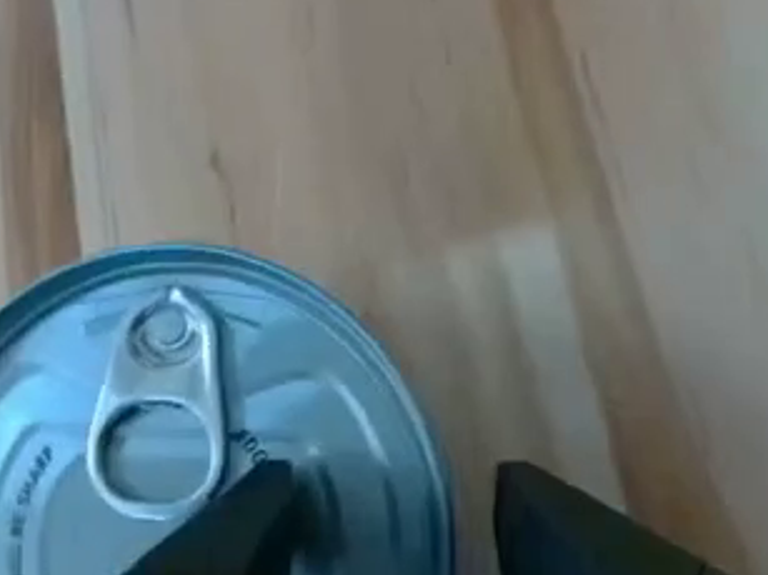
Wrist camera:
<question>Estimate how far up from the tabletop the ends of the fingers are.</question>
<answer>About 0.020 m.</answer>
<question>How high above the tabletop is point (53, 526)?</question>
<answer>About 0.032 m.</answer>
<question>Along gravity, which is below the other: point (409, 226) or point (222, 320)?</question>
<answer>Point (409, 226).</answer>
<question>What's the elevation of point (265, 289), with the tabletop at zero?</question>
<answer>About 0.027 m.</answer>
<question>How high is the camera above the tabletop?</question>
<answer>About 0.131 m.</answer>
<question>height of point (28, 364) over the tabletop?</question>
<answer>About 0.031 m.</answer>
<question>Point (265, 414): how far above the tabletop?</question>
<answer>About 0.028 m.</answer>
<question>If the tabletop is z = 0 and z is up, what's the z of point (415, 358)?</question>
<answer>About 0.000 m.</answer>
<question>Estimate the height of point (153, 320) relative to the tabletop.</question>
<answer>About 0.030 m.</answer>
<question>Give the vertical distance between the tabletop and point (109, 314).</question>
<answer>About 0.030 m.</answer>
